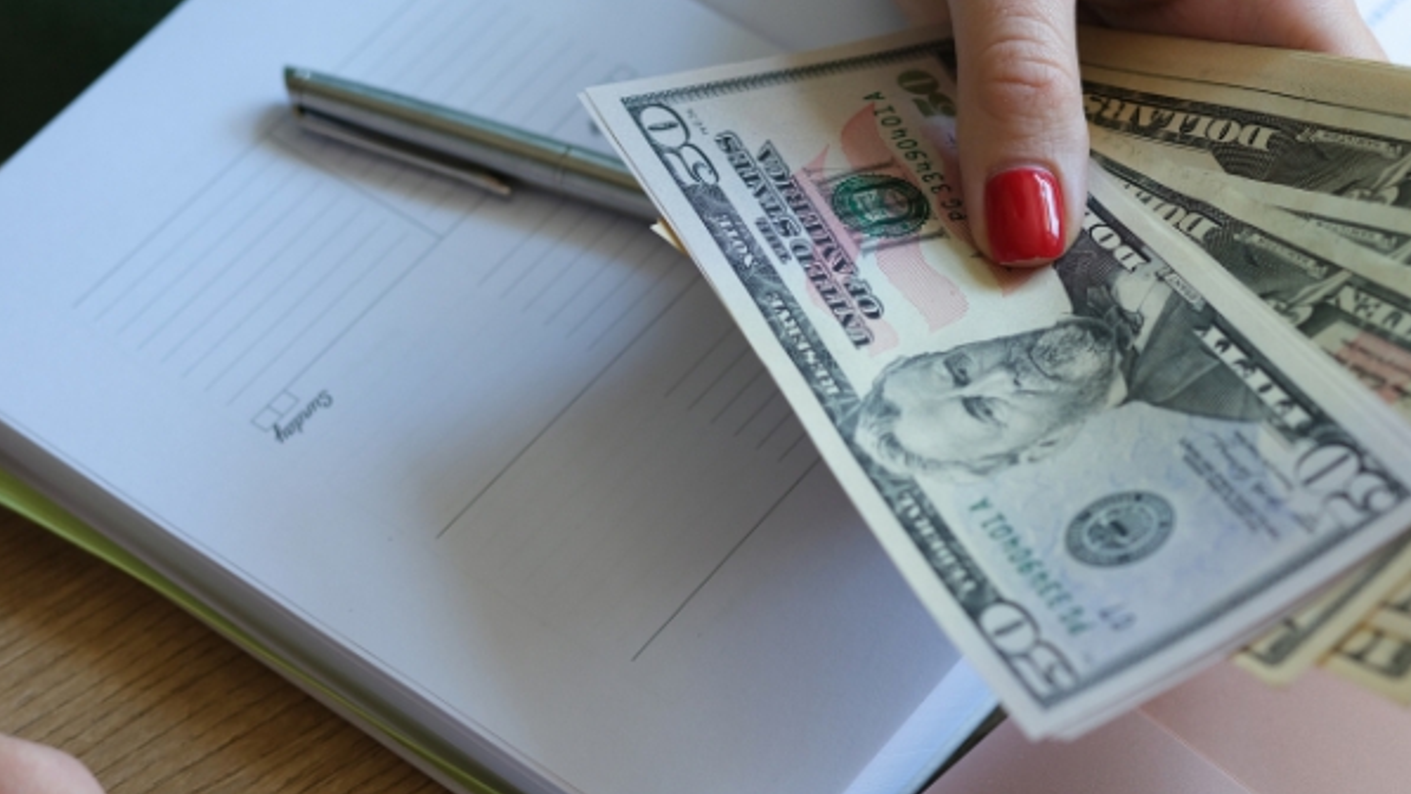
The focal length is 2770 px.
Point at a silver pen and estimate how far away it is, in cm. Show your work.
Position in the image: (459, 145)
Edges: (284, 93), (655, 206)
Apparent span = sqrt((655 - 284)^2 + (206 - 93)^2) = 388 px
Actual span: about 7.7 cm
Distance from the camera = focal length * actual span / apparent span = 2770 * 7.7 / 388 = 55.0 cm
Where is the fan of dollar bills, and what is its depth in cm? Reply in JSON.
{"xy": [1227, 339], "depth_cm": 48.1}
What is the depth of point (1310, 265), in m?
0.491
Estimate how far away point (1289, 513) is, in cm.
44.9
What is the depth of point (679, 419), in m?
0.517
